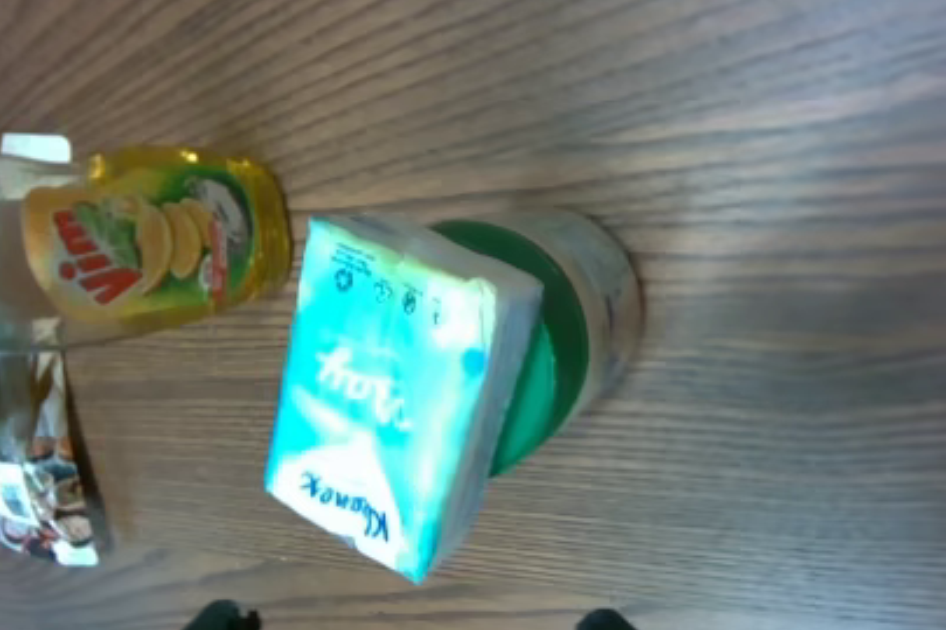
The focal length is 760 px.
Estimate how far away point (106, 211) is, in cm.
23.5
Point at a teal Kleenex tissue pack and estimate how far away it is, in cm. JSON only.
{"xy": [419, 311], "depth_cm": 15.8}
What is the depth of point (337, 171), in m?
0.290
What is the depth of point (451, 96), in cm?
26.0
